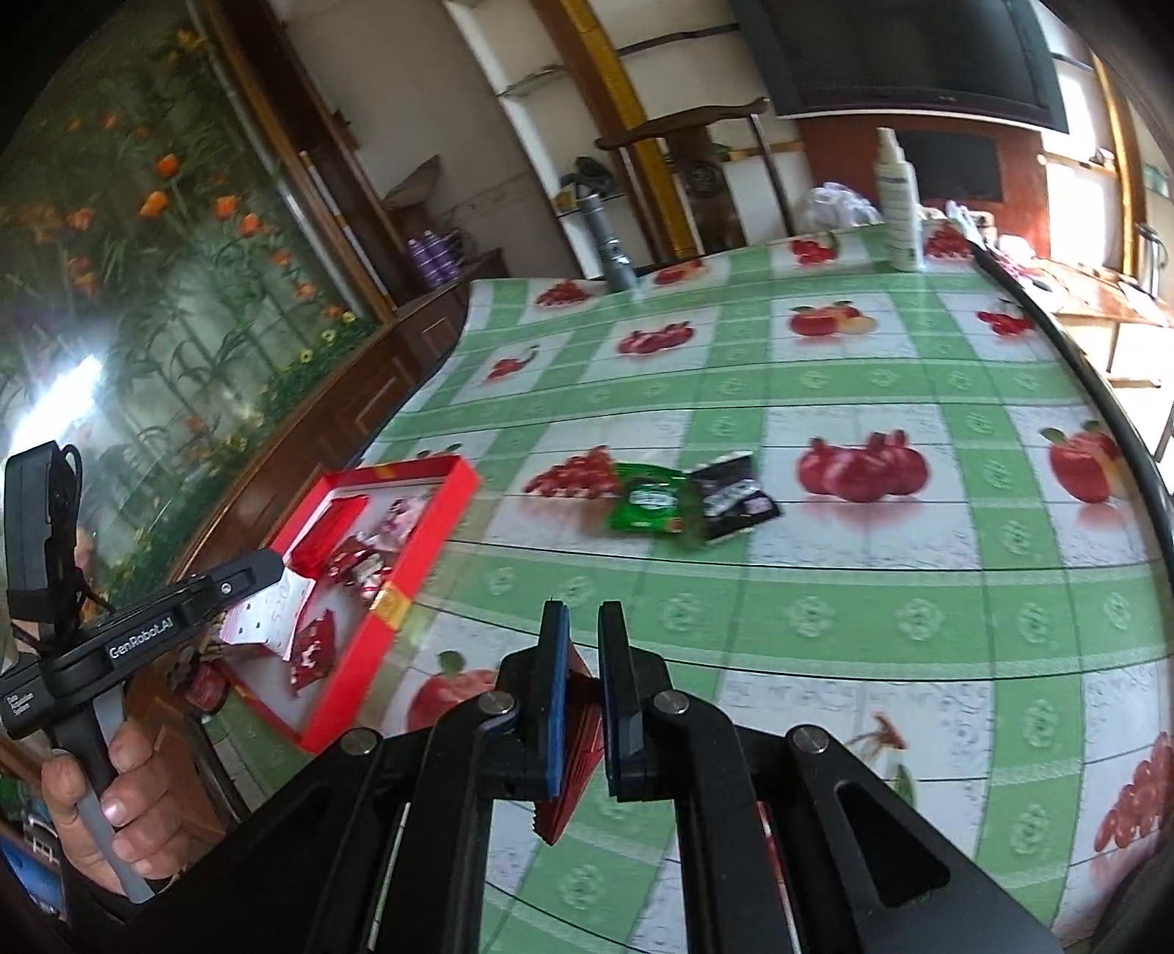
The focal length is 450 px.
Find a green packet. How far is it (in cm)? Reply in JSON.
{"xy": [650, 492], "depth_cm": 27.3}
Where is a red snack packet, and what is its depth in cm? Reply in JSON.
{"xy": [585, 707], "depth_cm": 10.3}
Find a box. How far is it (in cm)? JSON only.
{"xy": [320, 710], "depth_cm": 23.1}
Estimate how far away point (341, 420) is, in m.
1.207
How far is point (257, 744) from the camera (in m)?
0.265
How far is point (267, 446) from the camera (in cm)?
99.1
